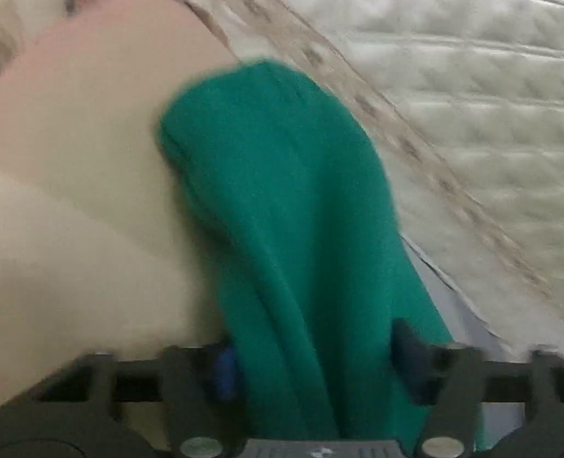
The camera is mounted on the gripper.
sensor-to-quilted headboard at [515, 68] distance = 0.275 metres
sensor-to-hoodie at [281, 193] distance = 0.146 metres
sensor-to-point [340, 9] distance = 0.250 metres
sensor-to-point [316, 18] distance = 0.254 metres
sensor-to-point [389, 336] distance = 0.123 metres
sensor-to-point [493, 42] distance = 0.262 metres
